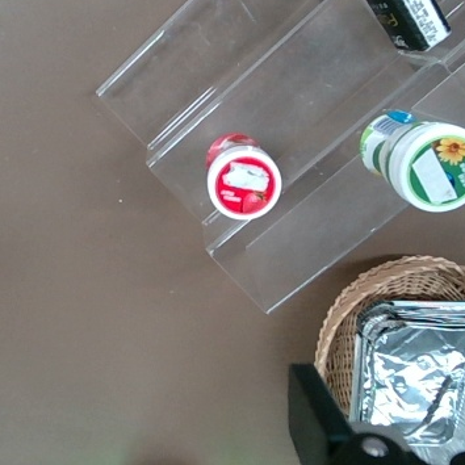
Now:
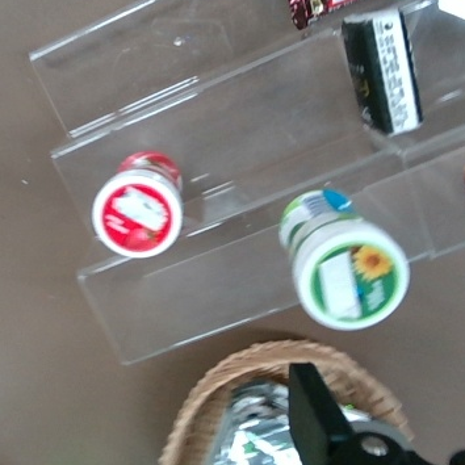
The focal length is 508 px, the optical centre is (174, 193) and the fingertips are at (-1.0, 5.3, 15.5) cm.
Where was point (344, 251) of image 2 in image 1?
[428, 148]
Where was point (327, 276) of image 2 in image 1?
[421, 173]
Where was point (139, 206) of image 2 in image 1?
[245, 175]
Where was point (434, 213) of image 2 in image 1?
out of view
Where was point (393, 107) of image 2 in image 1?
[422, 26]
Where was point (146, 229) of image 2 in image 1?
[255, 192]
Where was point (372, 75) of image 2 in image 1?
[396, 7]
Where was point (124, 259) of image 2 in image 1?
[244, 223]
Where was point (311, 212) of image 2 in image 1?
[385, 132]
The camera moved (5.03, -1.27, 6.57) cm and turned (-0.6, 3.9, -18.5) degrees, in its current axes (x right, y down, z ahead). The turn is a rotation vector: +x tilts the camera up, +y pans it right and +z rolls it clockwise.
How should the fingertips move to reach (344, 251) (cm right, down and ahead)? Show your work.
In image 1: (428, 148)
Lens distortion: small
Corrected for the turn = (428, 148) rotated by (0.6, -3.9, 18.5) degrees = (389, 219)
Disparity in x = 389 - 344 = 45 px
Pixels from centre = 389 - 174 = 215 px
Depth = (focal length * move right - pixels from centre * move ahead) / disparity = (508 * 5.03 - 215 * 6.57) / 45 = (2555.24 - 1412.55) / 45 = 1142.69 / 45 = 25.4 cm
Right of the camera = (x - centre x) * depth / focal length = (344 - 174) * 25.4 / 508 = 8.5 cm
Down from the camera = (y - centre y) * depth / focal length = (251 - 193) * 25.4 / 508 = 2.9 cm
Offset = (right, down, depth) - fingertips = (8.5, 2.9, 25.4) - (-1.0, 5.3, 15.5) = (9.5, -2.4, 9.9) cm
Between the fingers? no
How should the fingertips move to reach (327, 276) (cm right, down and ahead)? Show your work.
In image 1: (421, 173)
Lens distortion: small
Corrected for the turn = (421, 173) rotated by (0.6, -3.9, 18.5) degrees = (375, 240)
Disparity in x = 375 - 327 = 48 px
Pixels from centre = 375 - 174 = 201 px
Depth = (focal length * move right - pixels from centre * move ahead) / disparity = (508 * 5.03 - 201 * 6.57) / 48 = (2555.24 - 1320.57) / 48 = 1234.67 / 48 = 25.7 cm
Right of the camera = (x - centre x) * depth / focal length = (327 - 174) * 25.7 / 508 = 7.7 cm
Down from the camera = (y - centre y) * depth / focal length = (276 - 193) * 25.7 / 508 = 4.2 cm
Offset = (right, down, depth) - fingertips = (7.7, 4.2, 25.7) - (-1.0, 5.3, 15.5) = (8.7, -1.1, 10.2) cm
Between the fingers? no
